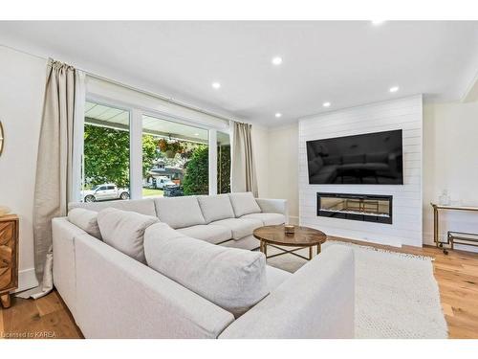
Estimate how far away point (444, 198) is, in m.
3.285
